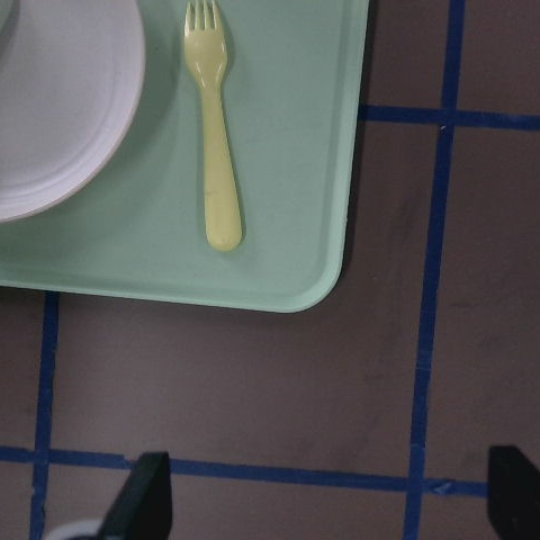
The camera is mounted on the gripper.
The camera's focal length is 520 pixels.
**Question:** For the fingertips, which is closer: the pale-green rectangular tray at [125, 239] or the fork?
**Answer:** pale-green rectangular tray

